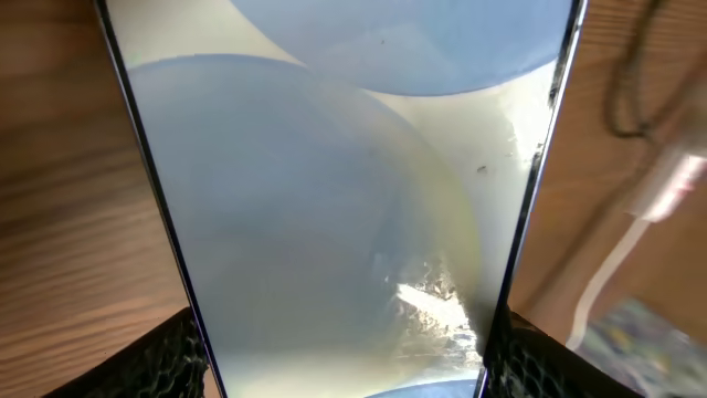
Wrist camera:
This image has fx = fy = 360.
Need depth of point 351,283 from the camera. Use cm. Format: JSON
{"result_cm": 8.3}
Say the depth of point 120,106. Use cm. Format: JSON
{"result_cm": 12.6}
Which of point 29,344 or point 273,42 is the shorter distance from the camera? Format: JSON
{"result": "point 273,42"}
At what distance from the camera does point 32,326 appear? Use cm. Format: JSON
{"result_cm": 15.3}
